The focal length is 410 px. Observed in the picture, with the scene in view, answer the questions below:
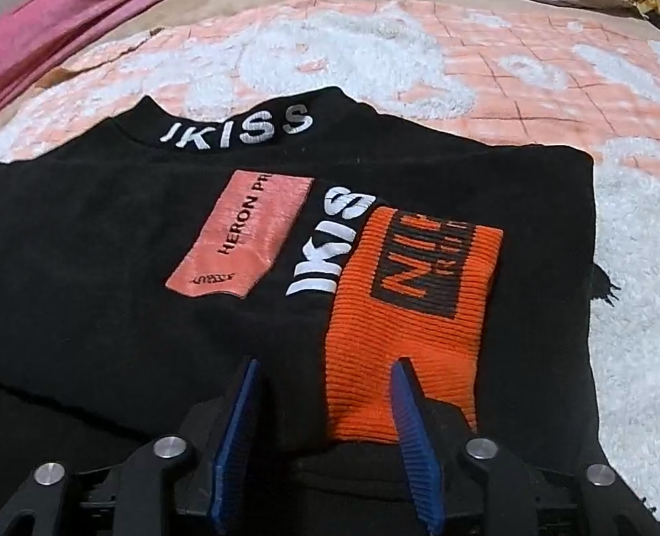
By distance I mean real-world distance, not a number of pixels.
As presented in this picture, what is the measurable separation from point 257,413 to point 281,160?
0.139 metres

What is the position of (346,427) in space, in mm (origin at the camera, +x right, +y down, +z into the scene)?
(5, 47, 114)

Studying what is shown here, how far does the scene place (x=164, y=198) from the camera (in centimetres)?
18.8

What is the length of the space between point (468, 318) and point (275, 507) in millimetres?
86

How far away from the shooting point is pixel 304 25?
38.5 centimetres

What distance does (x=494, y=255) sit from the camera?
0.136 m

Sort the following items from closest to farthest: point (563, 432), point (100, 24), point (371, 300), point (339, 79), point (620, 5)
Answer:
point (563, 432)
point (371, 300)
point (339, 79)
point (620, 5)
point (100, 24)

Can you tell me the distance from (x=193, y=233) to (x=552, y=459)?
0.163 m

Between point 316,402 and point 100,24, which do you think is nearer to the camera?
point 316,402

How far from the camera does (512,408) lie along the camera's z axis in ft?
0.375

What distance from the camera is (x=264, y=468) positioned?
0.113 metres

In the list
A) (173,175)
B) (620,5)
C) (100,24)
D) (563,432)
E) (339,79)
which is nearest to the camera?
(563,432)

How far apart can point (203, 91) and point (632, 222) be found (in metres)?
0.318

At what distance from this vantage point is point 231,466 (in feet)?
0.249

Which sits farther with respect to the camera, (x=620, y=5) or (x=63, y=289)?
(x=620, y=5)

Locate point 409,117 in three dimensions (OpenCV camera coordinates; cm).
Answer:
(5.0, -9.5, 24.5)

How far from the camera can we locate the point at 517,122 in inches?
9.26

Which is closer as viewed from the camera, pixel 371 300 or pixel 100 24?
pixel 371 300

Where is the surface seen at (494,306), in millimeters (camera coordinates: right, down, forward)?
(59, 14, 138)

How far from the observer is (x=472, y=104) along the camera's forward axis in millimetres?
252

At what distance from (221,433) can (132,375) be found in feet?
0.197

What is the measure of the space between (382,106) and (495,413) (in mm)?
210

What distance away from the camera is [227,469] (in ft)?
0.239
